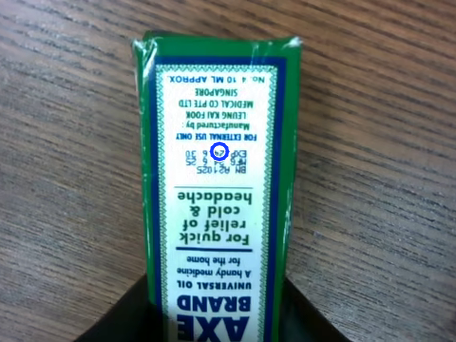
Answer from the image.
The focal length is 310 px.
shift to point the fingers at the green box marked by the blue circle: right 0.1 inches / up 1.9 inches
